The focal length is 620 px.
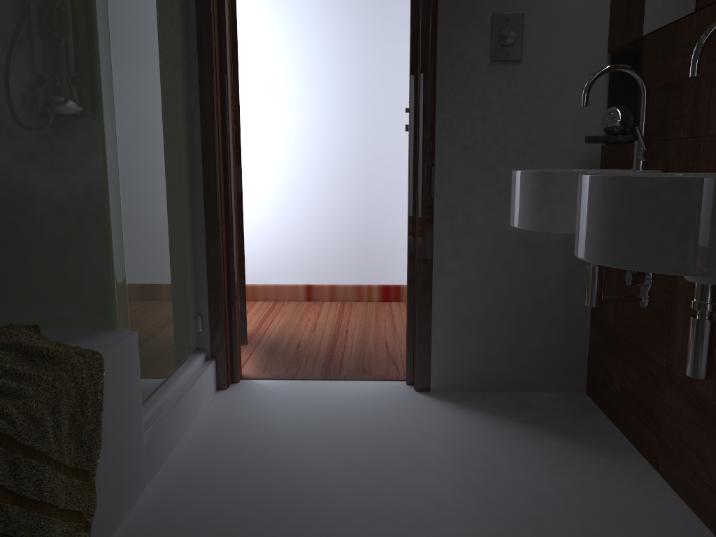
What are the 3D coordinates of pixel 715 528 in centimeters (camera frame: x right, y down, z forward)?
(86, 62, 149)

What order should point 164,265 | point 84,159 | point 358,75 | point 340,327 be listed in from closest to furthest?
point 84,159
point 164,265
point 340,327
point 358,75

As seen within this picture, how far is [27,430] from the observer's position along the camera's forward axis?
107cm

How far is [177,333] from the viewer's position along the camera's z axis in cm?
217

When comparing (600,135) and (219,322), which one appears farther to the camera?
(219,322)

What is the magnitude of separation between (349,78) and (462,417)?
7.70 ft

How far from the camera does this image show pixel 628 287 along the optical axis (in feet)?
6.59

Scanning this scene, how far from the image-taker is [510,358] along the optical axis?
7.91ft

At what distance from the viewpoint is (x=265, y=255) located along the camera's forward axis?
3982 mm

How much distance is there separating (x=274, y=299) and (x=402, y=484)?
7.87 feet

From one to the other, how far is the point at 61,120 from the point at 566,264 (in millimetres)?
1760

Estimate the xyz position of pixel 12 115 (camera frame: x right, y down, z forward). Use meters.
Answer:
(-0.87, -0.39, 1.57)

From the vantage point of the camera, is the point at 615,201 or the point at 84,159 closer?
the point at 615,201

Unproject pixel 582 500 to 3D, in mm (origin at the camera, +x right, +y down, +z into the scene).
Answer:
(598, 620, 1654)

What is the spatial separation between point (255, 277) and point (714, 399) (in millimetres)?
2945

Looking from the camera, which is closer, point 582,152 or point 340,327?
point 582,152

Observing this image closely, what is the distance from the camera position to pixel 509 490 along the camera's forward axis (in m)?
1.71

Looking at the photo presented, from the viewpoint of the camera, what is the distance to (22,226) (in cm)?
162

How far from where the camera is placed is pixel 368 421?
2165mm

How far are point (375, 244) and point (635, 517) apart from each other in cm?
256

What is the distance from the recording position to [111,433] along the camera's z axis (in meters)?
1.49

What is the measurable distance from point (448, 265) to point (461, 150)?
1.41 feet

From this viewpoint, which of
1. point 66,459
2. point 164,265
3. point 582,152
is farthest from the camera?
point 582,152
